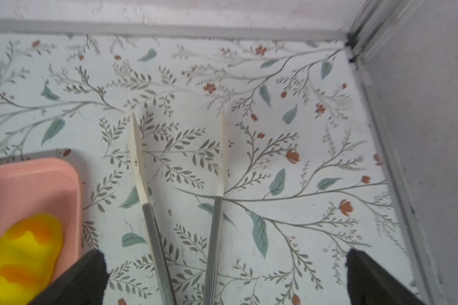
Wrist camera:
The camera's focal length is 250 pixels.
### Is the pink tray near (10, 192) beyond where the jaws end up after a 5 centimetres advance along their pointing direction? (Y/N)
Y

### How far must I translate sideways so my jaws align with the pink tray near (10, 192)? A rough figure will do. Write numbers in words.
twenty-one centimetres left

